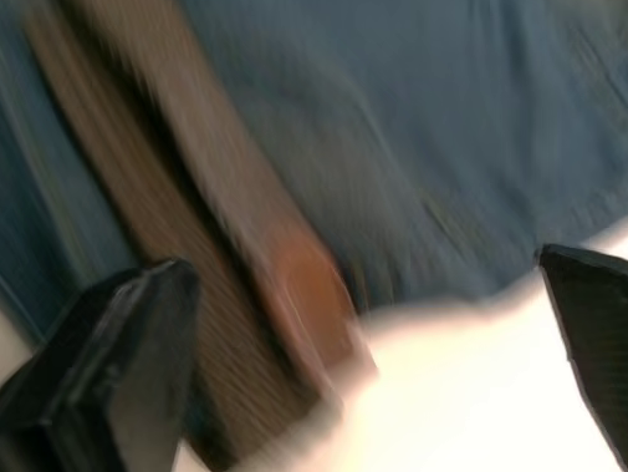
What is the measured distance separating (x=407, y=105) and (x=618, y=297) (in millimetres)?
123

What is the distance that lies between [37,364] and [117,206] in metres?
0.057

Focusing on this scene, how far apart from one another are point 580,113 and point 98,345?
21.4cm

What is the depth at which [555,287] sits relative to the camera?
95mm

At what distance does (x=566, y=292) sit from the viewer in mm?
90

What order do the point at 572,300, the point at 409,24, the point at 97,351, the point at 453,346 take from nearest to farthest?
the point at 97,351, the point at 572,300, the point at 453,346, the point at 409,24

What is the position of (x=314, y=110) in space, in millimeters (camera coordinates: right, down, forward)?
(0, -39, 155)

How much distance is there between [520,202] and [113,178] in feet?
0.459

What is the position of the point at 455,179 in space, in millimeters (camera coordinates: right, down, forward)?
(51, -20, 176)

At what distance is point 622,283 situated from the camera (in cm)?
7.2

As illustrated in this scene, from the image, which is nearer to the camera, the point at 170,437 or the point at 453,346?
the point at 170,437

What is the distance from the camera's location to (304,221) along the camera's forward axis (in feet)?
0.457

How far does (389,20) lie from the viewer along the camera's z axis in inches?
7.31

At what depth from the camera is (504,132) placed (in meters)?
0.188

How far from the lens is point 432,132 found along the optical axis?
0.180 metres

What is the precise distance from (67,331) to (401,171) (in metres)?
0.123

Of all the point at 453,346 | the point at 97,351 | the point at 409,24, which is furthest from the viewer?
the point at 409,24

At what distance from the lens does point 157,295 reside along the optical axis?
0.077 metres

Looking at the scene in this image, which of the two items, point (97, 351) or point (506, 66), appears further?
point (506, 66)

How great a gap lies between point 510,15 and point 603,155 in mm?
73

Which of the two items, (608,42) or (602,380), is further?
(608,42)

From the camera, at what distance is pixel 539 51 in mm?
210

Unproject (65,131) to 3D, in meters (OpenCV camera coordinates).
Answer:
(-0.058, -0.024, 0.117)
